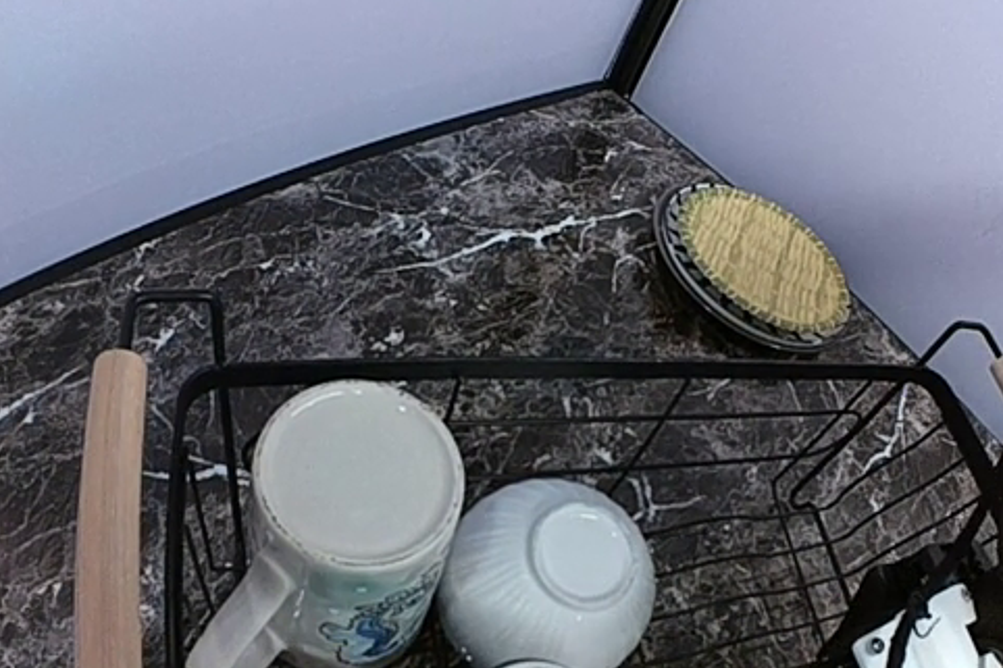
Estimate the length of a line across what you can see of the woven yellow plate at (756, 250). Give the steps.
True size ≈ 17.7 cm
Opposite edges: (688, 202), (845, 319)
Size in the image = √((845 − 688)² + (319 − 202)²) = 196 px
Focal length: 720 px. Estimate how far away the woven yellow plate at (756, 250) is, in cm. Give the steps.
Depth = focal length × true size ÷ size in the image = 720 × 17.7 ÷ 196 = 65.0 cm
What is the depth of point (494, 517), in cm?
35.0
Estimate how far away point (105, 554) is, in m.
0.159
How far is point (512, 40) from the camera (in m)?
0.662
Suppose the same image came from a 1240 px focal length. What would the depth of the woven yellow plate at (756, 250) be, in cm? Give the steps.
Depth = focal length × true size ÷ size in the image = 1240 × 17.7 ÷ 196 = 112.0 cm
